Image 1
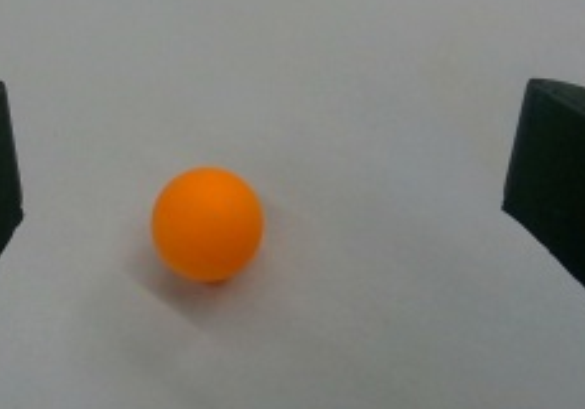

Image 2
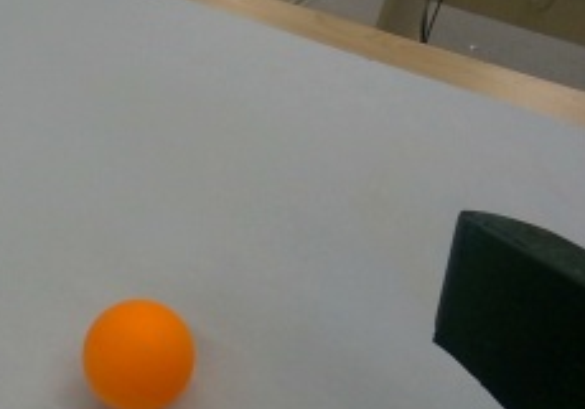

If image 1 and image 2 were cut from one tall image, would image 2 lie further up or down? up
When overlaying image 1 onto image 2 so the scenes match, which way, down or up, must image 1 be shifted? down
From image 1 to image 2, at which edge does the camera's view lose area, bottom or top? bottom
